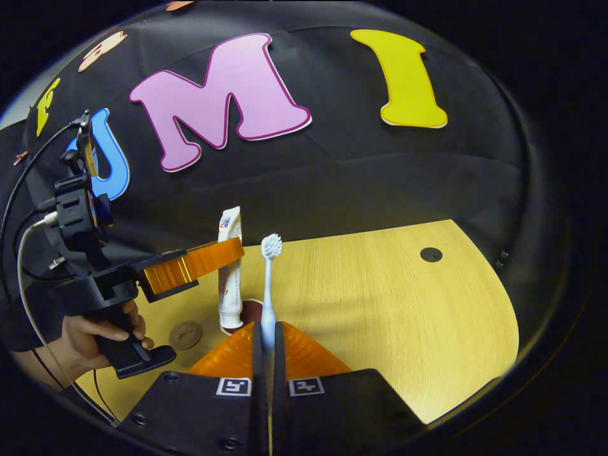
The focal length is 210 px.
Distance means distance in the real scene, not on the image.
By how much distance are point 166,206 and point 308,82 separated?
1.645ft

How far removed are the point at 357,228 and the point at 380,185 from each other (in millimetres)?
152

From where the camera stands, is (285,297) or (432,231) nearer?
(285,297)

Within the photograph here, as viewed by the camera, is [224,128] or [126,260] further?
[126,260]

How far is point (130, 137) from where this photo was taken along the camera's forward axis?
0.31 m

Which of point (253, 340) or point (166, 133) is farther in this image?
point (166, 133)

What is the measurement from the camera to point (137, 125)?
29.4cm

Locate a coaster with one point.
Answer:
(186, 334)

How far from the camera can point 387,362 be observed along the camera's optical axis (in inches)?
8.65

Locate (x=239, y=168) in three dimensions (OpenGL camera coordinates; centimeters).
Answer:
(-13.6, 14.9, -40.7)

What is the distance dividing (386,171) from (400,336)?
371 millimetres

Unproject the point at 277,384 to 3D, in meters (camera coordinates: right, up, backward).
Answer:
(-0.007, -0.070, -0.058)

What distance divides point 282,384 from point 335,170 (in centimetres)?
42.6

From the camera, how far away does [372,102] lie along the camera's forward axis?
1.042ft

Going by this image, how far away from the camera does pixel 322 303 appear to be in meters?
0.37

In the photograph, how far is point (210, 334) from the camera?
0.33 meters

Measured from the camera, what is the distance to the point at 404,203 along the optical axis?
1.561 feet

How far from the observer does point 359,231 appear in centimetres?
55.3

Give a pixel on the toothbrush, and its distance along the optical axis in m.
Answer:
[268, 316], 0.131 m
